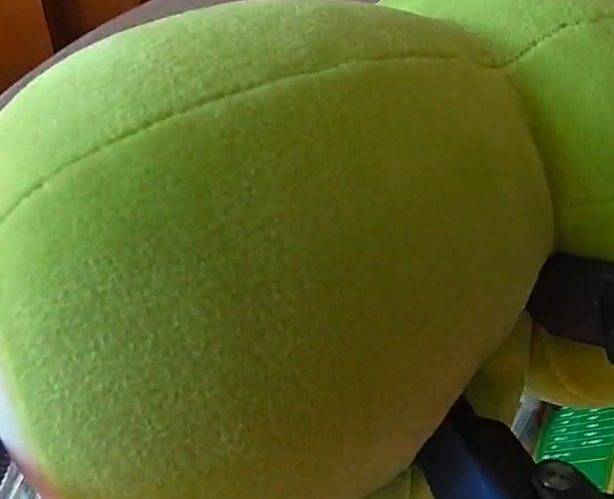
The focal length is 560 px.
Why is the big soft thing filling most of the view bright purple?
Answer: It's actually green.
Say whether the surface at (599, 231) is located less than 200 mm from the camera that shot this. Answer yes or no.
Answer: yes
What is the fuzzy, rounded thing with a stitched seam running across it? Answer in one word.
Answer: Plush
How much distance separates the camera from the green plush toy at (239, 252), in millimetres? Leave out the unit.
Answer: 74
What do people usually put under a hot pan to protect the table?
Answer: A trivet.
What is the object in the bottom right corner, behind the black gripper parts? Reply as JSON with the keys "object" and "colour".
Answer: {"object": "flat item with pale markings", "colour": "green"}
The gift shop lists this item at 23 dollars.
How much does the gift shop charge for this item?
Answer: The gift shop charges 23 dollars for it.
